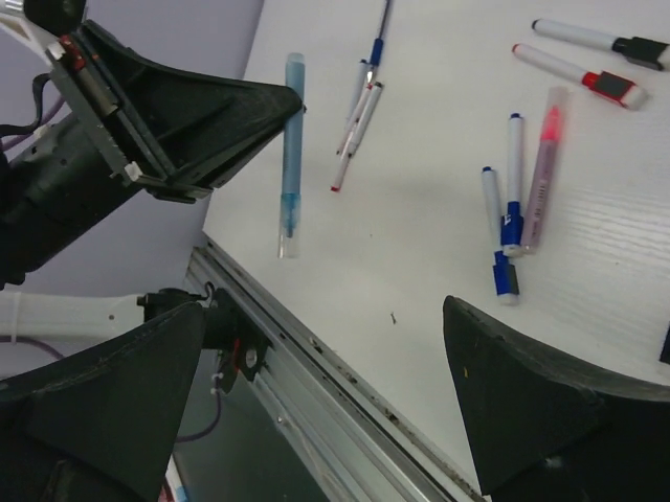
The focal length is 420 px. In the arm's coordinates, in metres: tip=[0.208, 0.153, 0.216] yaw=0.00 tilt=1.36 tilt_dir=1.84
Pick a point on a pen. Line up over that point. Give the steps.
Pen: pixel (555, 115)
Going straight down, the gripper lands at: (568, 345)
Offset right in the picture ≈ 0.028 m, after correcting for the viewing angle (in raw pixels, the point is left of the landing spot)
Offset up in the picture ≈ 0.154 m
Picture right, in the arm's axes = (cos(yaw), sin(yaw)) = (cos(0.00), sin(0.00)) = (1.000, 0.000)
Picture up, in the arm's axes = (-sin(yaw), cos(yaw)) = (0.000, 1.000)
Move = offset right × picture right + offset up × picture up = 0.028 × (1.000, 0.000) + 0.154 × (0.000, 1.000) = (0.028, 0.154) m
New position = tip + move = (0.208, 0.153) + (0.028, 0.154) = (0.236, 0.307) m
Distance to move = √(0.028² + 0.154²) = 0.157 m
Lined up already (within 0.02 m)? 0.157 ≥ 0.02, so no
